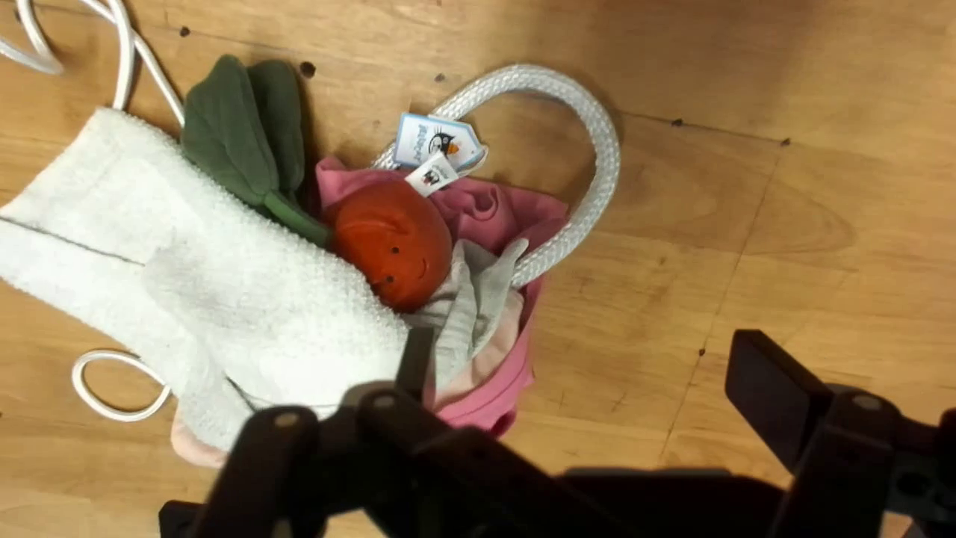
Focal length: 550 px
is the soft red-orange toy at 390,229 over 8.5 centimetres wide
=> no
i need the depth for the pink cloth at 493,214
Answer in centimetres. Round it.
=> about 32 centimetres
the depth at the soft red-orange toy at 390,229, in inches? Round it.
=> about 11 inches
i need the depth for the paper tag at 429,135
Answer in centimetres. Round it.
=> about 32 centimetres
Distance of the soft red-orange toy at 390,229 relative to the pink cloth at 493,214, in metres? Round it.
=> about 0.07 metres
